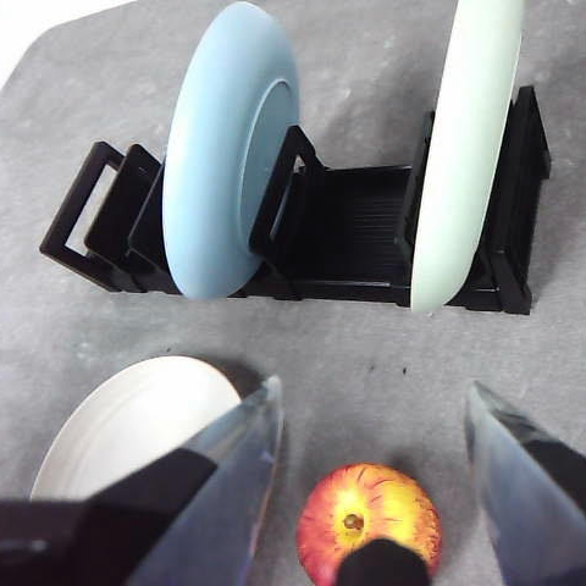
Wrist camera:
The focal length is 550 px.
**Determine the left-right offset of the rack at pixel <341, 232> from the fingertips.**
2.5 centimetres to the left

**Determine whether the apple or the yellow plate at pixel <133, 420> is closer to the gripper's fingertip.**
the apple

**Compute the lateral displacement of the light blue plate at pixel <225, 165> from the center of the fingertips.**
8.0 centimetres to the left

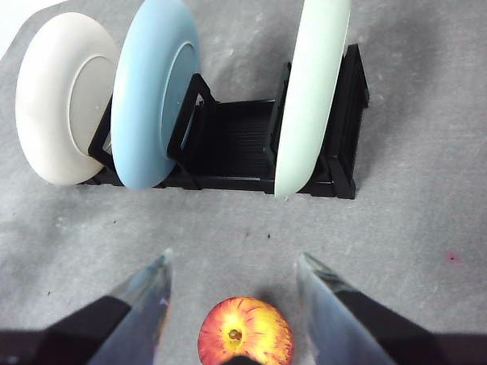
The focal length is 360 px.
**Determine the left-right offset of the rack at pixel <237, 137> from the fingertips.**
0.3 centimetres to the right

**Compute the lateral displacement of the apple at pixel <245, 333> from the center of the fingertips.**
0.8 centimetres to the right

